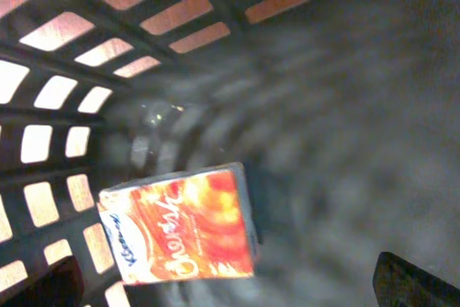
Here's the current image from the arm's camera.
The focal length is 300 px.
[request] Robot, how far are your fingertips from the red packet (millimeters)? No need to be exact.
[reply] 52
